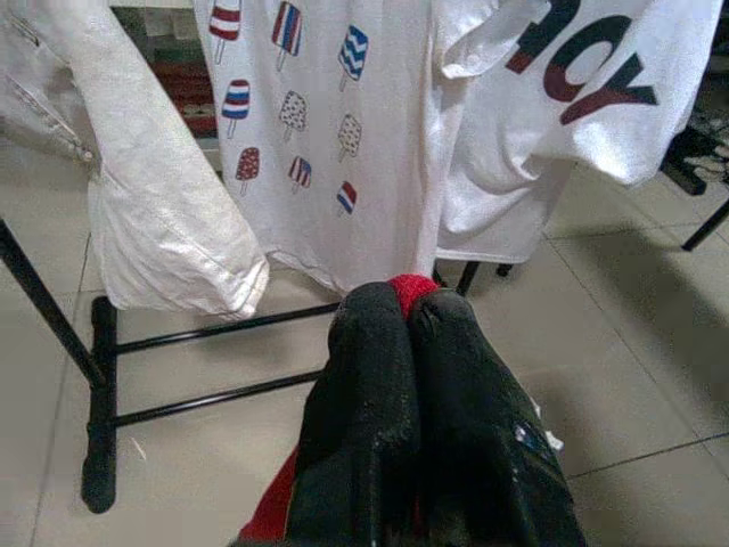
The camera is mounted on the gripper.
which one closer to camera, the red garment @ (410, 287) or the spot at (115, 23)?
The red garment @ (410, 287).
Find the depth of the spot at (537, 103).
514 mm.
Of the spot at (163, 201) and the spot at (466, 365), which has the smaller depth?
The spot at (466, 365).
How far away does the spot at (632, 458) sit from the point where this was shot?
819 mm.
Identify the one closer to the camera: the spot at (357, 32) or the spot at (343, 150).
The spot at (357, 32).
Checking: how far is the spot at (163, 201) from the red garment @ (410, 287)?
256 mm.
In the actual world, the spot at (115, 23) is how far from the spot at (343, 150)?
296 mm.
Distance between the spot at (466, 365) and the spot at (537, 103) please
520 mm.
